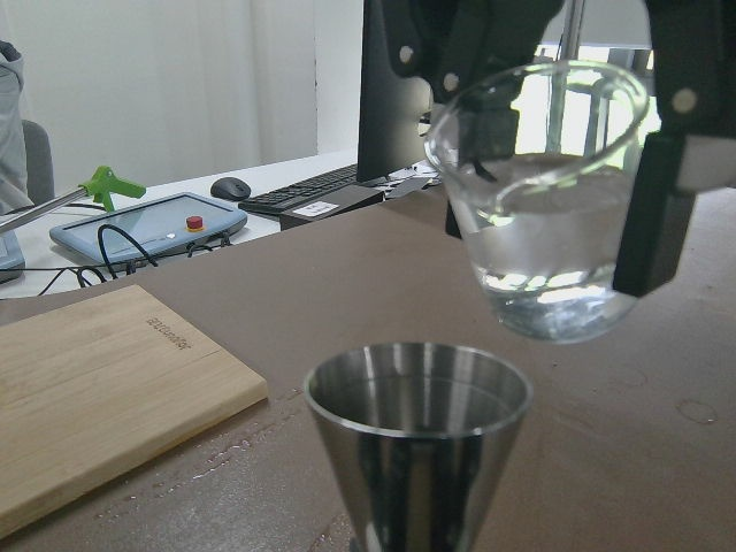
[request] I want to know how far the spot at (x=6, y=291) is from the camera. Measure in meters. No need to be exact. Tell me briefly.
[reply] The distance between the lens and the spot at (x=6, y=291) is 0.80 meters.
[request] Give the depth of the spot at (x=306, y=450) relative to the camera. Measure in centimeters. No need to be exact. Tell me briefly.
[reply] The spot at (x=306, y=450) lies at roughly 38 centimeters from the camera.
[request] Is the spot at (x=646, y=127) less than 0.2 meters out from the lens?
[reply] yes
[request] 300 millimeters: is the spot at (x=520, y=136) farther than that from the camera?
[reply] no
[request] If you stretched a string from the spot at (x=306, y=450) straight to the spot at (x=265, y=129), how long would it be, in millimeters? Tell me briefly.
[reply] The Euclidean distance from the spot at (x=306, y=450) to the spot at (x=265, y=129) measures 2350 millimeters.
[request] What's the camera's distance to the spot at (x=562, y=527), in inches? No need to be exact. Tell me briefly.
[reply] The distance between the lens and the spot at (x=562, y=527) is 13 inches.
